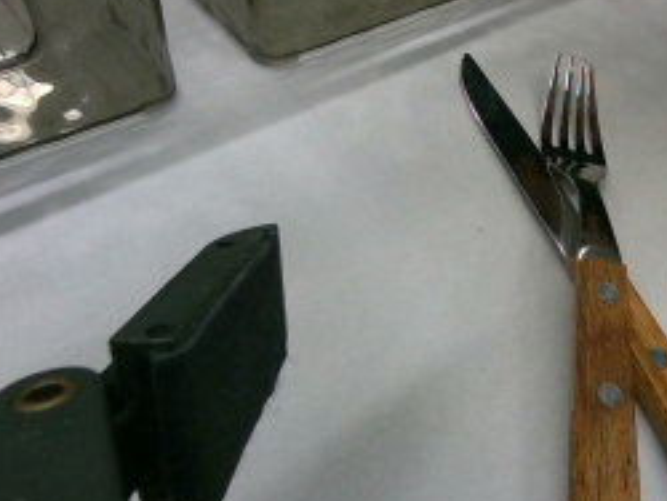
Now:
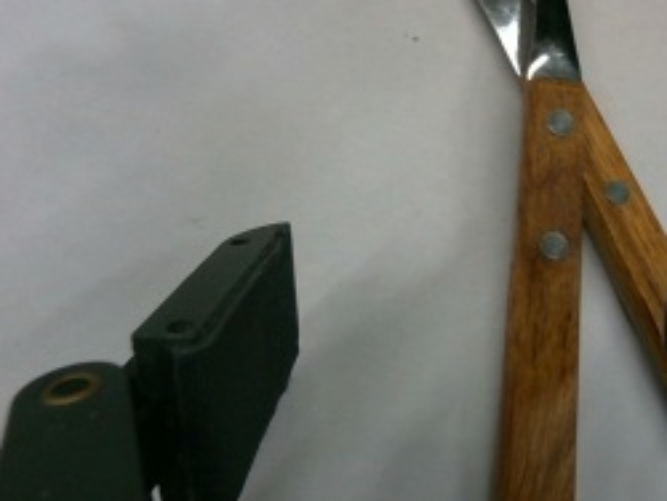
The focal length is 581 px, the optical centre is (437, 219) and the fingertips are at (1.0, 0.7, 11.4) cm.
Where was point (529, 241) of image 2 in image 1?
[588, 389]
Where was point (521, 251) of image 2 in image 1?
[581, 398]
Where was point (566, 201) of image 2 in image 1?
[618, 358]
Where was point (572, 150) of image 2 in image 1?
[619, 315]
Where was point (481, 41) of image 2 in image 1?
[535, 235]
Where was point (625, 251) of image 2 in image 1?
out of view
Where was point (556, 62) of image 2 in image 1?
[601, 248]
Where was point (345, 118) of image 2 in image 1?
[422, 285]
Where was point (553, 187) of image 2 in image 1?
[606, 345]
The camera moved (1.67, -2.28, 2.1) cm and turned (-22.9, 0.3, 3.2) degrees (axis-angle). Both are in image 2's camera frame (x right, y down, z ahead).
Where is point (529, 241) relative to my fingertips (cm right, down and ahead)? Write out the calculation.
Same point in image 1: (588, 389)
Lens distortion: small
Without the rotation = (588, 389) rotated by (22.9, -0.3, -3.2) degrees = (583, 144)
Shift in y = 144 - 241 = -97 px
Pixels from centre = 144 - 219 = -75 px
Depth = (focal length * move down - pixels from centre * move ahead) / shift = (581 * (-2.28) - (-75) * 2.1) / (-97) = (-1324.68 - (-157.5)) / (-97) = -1167.18 / (-97) = 12.0 cm
Right of the camera = (x - centre x) * depth / focal length = (529 - 437) * 12.0 / 581 = 1.9 cm
Down from the camera = (y - centre y) * depth / focal length = (241 - 219) * 12.0 / 581 = 0.5 cm
From the fingertips = (right, down, depth) - fingertips = (1.9, 0.5, 12.0) - (1.0, 0.7, 11.4) = (0.9, -0.2, 0.6) cm
Between the fingers? maybe
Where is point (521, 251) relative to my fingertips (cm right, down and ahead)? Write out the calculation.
Same point in image 1: (581, 398)
Lens distortion: small
Without the rotation = (581, 398) rotated by (22.9, -0.3, -3.2) degrees = (575, 152)
Shift in y = 152 - 251 = -99 px
Pixels from centre = 152 - 219 = -67 px
Depth = (focal length * move down - pixels from centre * move ahead) / shift = (581 * (-2.28) - (-67) * 2.1) / (-99) = (-1324.68 - (-140.7)) / (-99) = -1183.98 / (-99) = 12.0 cm
Right of the camera = (x - centre x) * depth / focal length = (521 - 437) * 12.0 / 581 = 1.7 cm
Down from the camera = (y - centre y) * depth / focal length = (251 - 219) * 12.0 / 581 = 0.7 cm
From the fingertips = (right, down, depth) - fingertips = (1.7, 0.7, 12.0) - (1.0, 0.7, 11.4) = (0.7, 0.0, 0.6) cm
Between the fingers? maybe
